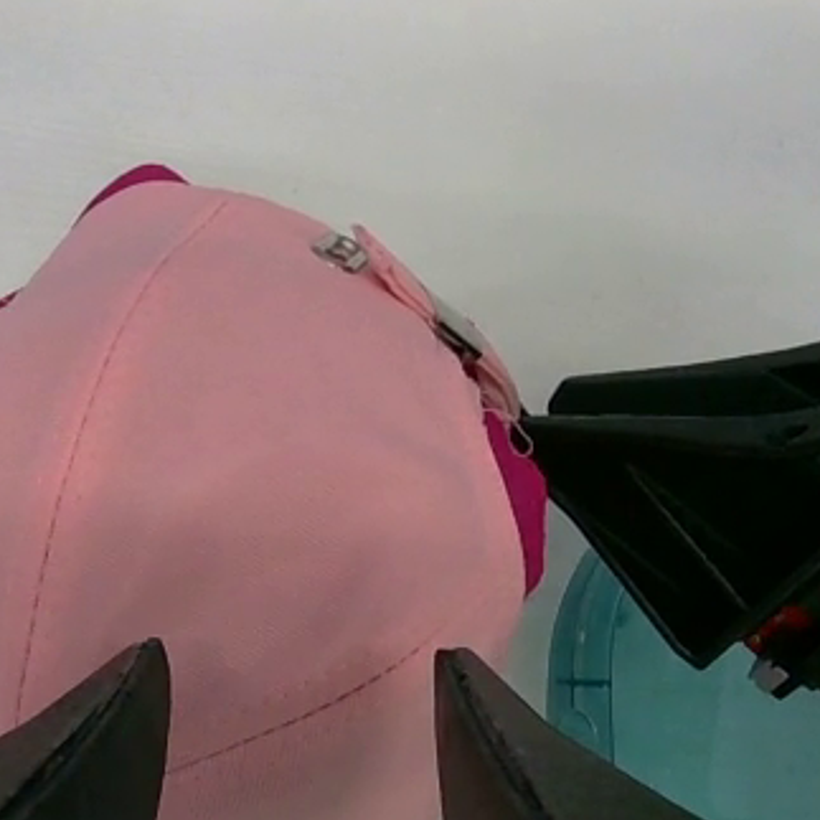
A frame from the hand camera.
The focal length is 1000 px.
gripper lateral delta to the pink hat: left 1.7 cm
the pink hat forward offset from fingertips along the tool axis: 4.0 cm
